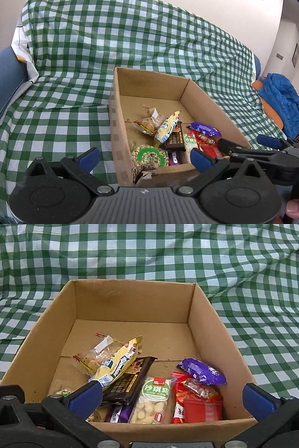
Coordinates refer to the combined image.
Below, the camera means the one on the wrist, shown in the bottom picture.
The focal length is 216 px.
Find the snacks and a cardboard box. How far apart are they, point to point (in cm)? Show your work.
Snacks: pixel (152, 384), depth ≈ 29.3 cm
Cardboard box: pixel (205, 318), depth ≈ 38.5 cm
Offset in the image plane ≈ 13.1 cm
Depth offset = 38.5 - 29.3 = 9.2 cm
Straight-line distance = √(offset in the image plane² + depth offset²) = √(13.1² + 9.2²) = 16.0 cm
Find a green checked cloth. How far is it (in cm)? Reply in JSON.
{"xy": [275, 278], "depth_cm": 70.7}
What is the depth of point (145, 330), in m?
0.457
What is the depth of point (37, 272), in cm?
56.2
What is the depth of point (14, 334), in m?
0.426
